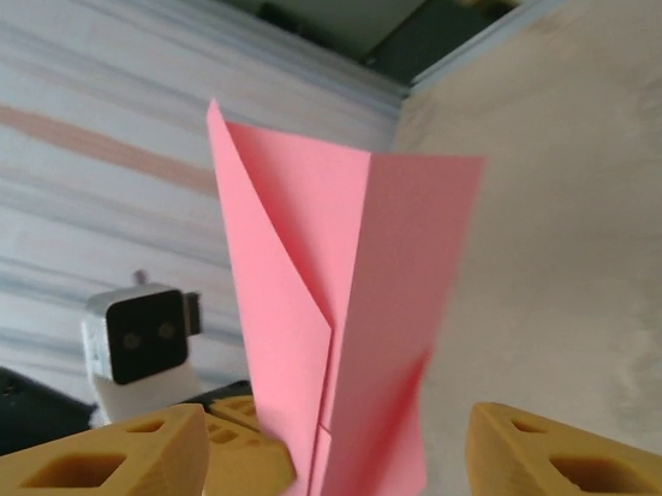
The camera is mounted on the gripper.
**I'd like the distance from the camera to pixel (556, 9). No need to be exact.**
approximately 48 cm

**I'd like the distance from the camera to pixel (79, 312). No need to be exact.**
approximately 69 cm

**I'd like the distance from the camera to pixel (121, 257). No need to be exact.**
approximately 71 cm

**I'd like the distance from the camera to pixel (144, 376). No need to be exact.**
approximately 23 cm

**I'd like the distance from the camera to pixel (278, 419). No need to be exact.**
approximately 18 cm

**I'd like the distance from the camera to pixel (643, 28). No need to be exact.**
approximately 37 cm

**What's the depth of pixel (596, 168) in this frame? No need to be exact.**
approximately 37 cm

